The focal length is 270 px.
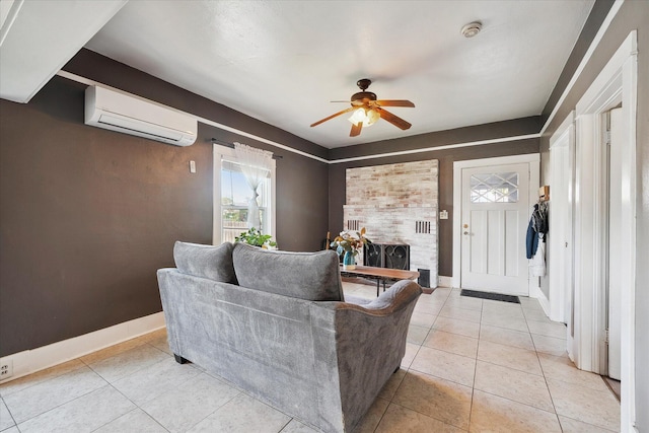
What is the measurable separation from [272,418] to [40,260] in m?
2.17

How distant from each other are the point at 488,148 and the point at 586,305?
9.47 ft

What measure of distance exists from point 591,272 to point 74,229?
4.13 metres

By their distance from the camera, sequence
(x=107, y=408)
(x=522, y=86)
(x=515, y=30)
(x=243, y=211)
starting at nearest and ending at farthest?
(x=107, y=408), (x=515, y=30), (x=522, y=86), (x=243, y=211)

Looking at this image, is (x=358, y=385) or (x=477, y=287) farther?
(x=477, y=287)

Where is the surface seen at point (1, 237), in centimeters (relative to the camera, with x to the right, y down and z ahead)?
(-233, 15, 195)

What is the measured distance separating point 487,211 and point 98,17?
4799 millimetres

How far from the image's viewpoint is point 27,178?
2061 mm

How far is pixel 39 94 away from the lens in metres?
2.12

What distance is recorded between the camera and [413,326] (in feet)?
9.66

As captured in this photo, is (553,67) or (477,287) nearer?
(553,67)

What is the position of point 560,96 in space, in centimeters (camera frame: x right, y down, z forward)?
(240, -122, 275)

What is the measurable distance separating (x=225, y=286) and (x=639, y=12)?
258 centimetres

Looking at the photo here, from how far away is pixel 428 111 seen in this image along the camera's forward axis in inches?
147

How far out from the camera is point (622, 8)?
1457 mm

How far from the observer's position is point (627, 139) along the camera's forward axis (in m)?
1.36

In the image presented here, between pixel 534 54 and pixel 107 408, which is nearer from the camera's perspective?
pixel 107 408

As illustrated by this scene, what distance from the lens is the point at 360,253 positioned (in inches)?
203

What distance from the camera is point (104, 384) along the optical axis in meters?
1.90

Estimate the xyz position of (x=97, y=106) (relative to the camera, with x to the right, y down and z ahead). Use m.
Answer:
(-1.88, -0.91, 2.24)

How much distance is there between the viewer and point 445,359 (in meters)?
2.24

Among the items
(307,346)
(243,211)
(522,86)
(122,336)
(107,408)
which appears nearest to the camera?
(307,346)

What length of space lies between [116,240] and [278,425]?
7.21ft
